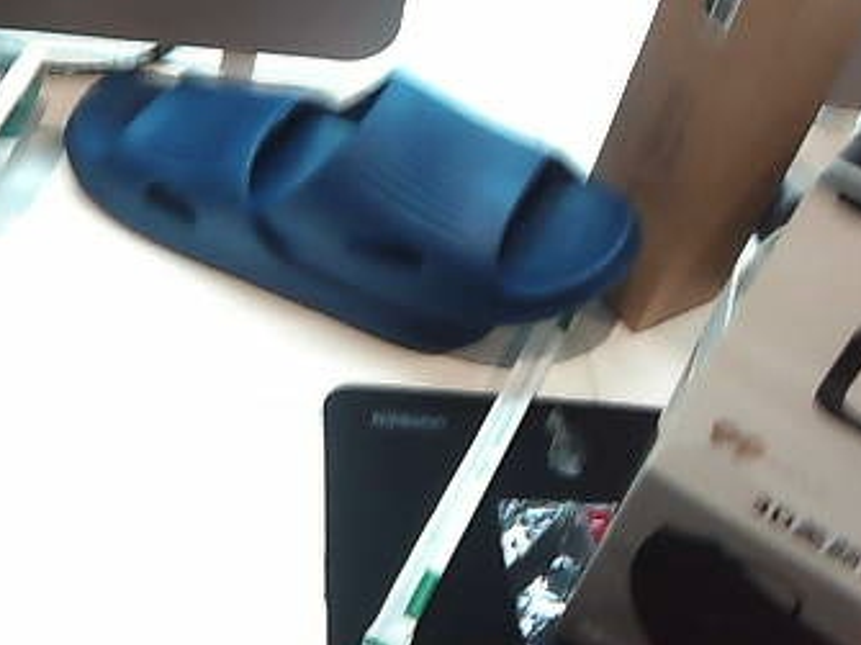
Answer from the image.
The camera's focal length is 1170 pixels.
<question>Does the slipper located at 430,229 fit in 0.3 m of space side to side?</question>
<answer>yes</answer>
